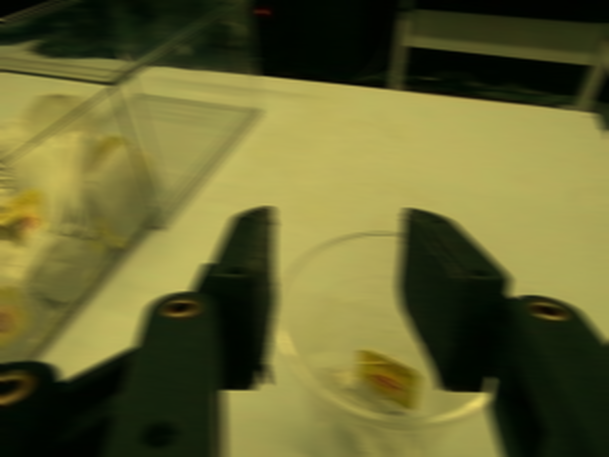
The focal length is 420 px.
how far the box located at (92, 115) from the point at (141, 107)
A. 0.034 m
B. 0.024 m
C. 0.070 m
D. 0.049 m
A
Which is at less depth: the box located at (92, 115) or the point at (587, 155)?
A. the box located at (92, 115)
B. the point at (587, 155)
A
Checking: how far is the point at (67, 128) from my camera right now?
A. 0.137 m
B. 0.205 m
B
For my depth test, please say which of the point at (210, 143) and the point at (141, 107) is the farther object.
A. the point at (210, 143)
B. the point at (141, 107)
A
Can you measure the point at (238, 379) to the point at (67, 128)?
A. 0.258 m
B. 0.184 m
B
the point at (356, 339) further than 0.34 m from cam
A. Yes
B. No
B
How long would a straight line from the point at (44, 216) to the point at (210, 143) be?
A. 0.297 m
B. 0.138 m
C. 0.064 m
B
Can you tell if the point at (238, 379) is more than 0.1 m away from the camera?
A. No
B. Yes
A
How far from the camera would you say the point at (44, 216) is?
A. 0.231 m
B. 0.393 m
A
